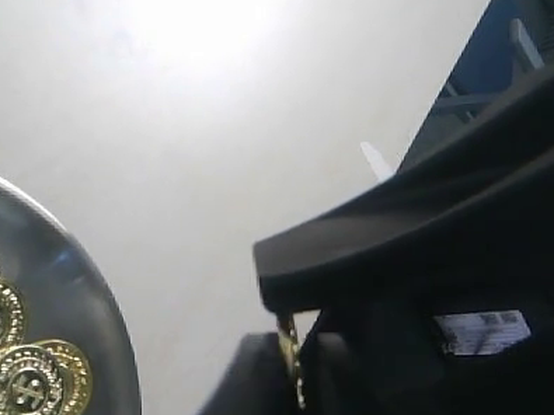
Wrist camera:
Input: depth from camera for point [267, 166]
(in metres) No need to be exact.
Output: 0.41m.
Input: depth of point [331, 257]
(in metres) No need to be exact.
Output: 0.12m.
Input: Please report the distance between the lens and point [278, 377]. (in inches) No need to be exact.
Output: 4in.
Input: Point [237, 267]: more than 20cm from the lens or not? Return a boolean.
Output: True
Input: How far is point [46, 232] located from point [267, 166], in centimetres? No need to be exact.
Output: 16cm.
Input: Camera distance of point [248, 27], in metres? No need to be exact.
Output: 0.42m.
